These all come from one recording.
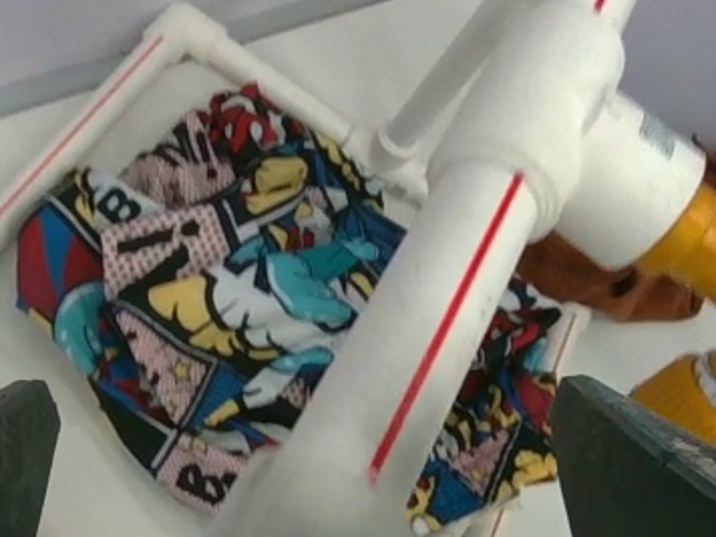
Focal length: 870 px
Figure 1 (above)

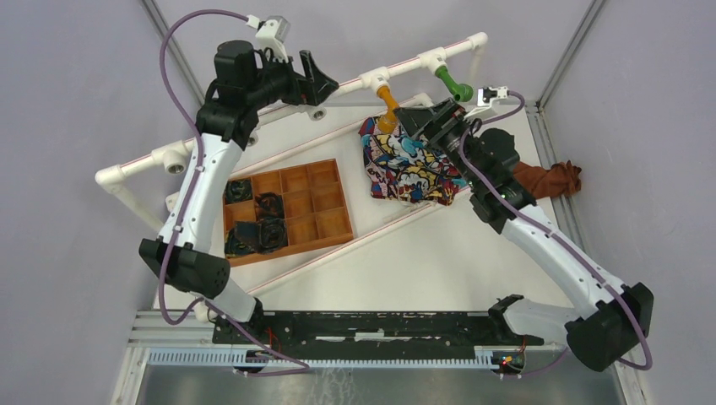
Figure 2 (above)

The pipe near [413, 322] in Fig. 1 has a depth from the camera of 17.4 centimetres.
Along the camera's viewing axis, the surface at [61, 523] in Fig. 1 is 49.3 centimetres out.
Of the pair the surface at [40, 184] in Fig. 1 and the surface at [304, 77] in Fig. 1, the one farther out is the surface at [304, 77] in Fig. 1.
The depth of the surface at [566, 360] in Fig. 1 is 67.0 centimetres.
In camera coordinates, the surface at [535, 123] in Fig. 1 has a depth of 20.9 centimetres.
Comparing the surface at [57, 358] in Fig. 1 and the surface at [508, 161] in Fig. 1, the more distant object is the surface at [57, 358] in Fig. 1.
